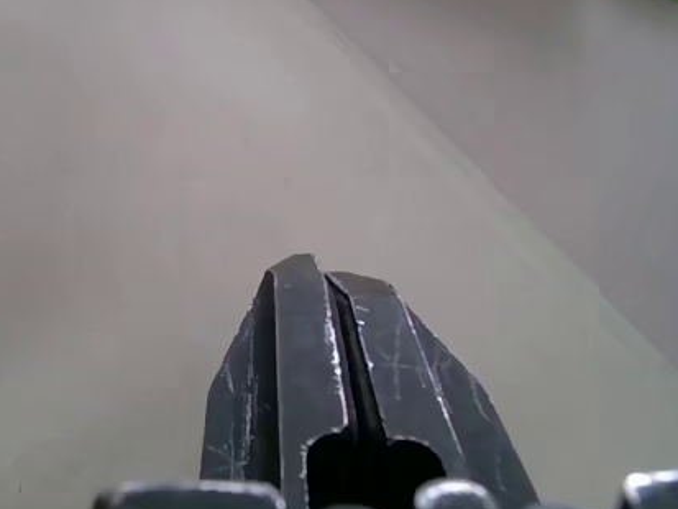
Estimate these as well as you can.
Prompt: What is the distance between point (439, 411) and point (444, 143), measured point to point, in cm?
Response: Approx. 11.4 cm.

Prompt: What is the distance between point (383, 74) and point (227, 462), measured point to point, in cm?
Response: Approx. 13.5 cm.

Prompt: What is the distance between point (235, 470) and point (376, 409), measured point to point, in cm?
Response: Approx. 1.5 cm.

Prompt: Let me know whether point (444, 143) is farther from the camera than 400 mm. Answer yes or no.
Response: No.

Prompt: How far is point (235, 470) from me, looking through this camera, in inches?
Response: Approx. 2.4 in.

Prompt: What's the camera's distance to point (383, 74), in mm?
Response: Approx. 176 mm.

